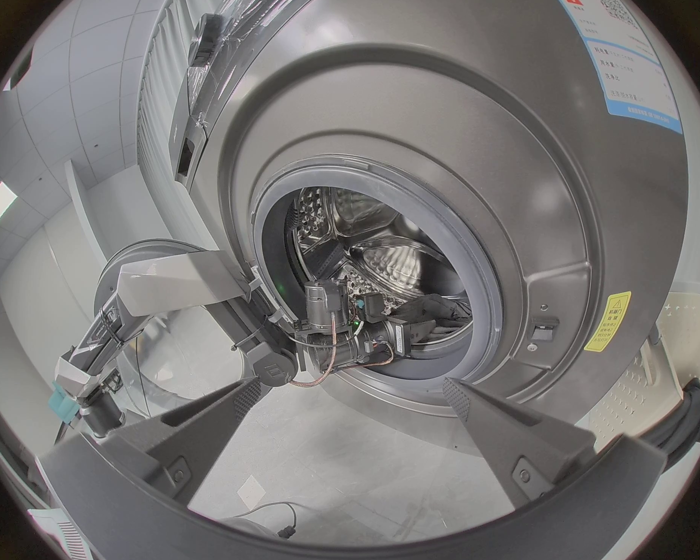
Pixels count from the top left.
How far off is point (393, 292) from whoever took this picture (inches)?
~22.0 inches

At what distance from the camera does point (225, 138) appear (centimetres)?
~15.5 centimetres

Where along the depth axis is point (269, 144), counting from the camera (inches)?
~5.9 inches

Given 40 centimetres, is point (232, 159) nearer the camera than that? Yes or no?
yes

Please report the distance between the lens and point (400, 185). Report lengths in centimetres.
~11.0 centimetres

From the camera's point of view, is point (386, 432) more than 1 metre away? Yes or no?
no

